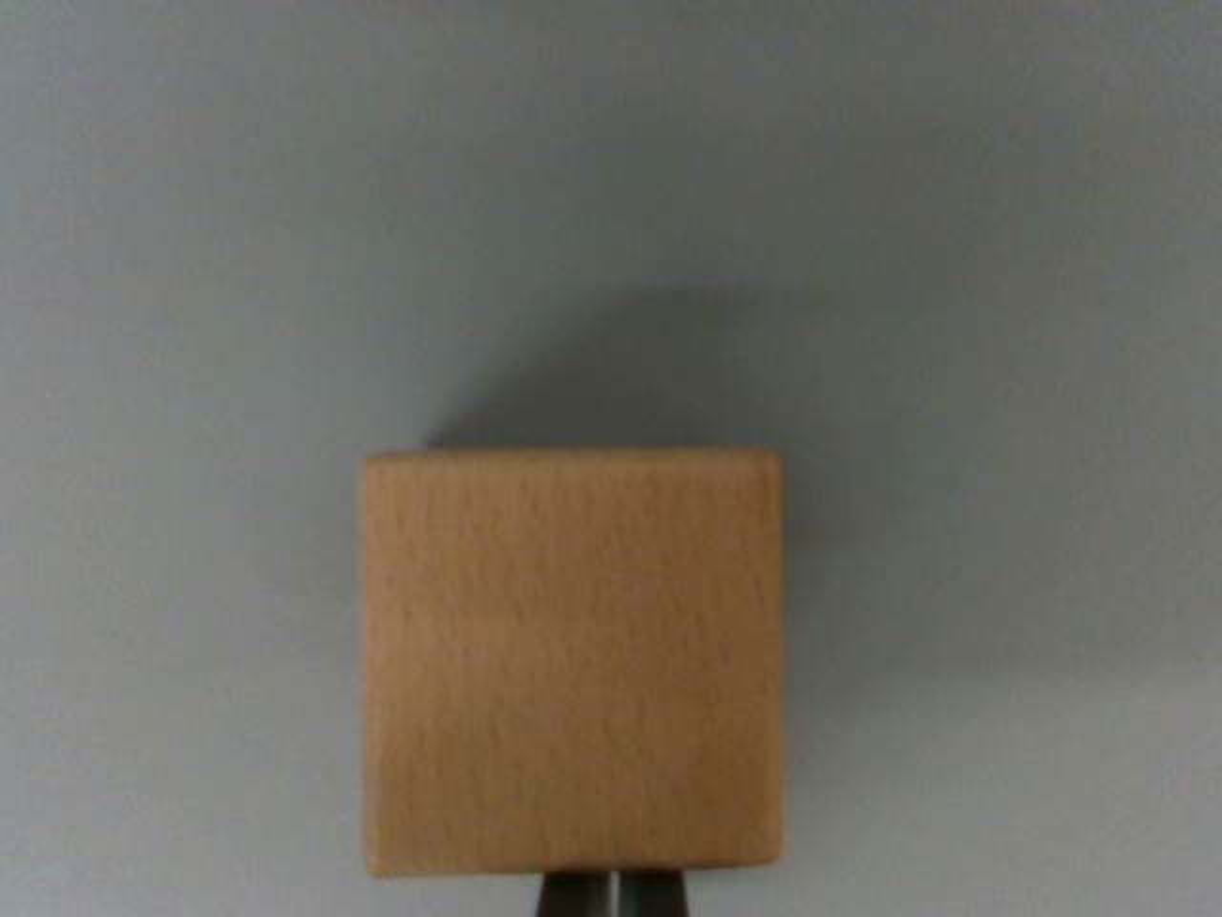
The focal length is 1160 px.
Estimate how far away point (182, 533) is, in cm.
16.0
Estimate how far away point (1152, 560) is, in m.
0.169
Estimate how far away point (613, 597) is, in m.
0.118
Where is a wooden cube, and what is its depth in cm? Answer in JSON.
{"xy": [575, 606], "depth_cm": 11.8}
